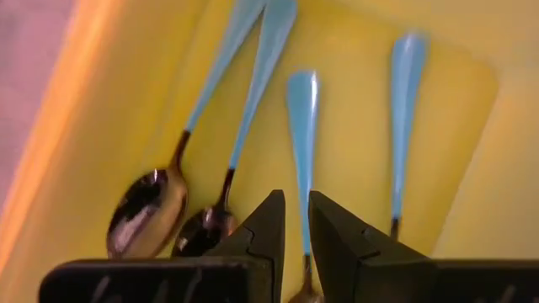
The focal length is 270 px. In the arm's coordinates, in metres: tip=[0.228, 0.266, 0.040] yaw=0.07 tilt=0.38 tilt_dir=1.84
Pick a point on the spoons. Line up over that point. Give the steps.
Spoons: pixel (244, 126)
Going straight down, the gripper lands at: (296, 190)
Error right in the image: about -0.029 m
Error up in the image: about 0.035 m
Image right, in the arm's axes = (cos(yaw), sin(yaw)) = (cos(0.07), sin(0.07)) = (0.998, 0.070)
Image up, in the arm's axes = (-sin(yaw), cos(yaw)) = (-0.070, 0.998)
Move = error right * image right + error up * image up = -0.029 * (0.998, 0.070) + 0.035 * (-0.070, 0.998) = (-0.031, 0.033) m
New position = tip + move = (0.228, 0.266) + (-0.031, 0.033) = (0.197, 0.299) m
Length of the move = sqrt((-0.031)^2 + 0.033^2) = 0.045 m
Lined up already (within 0.02 m)? 0.045 >= 0.02, so no
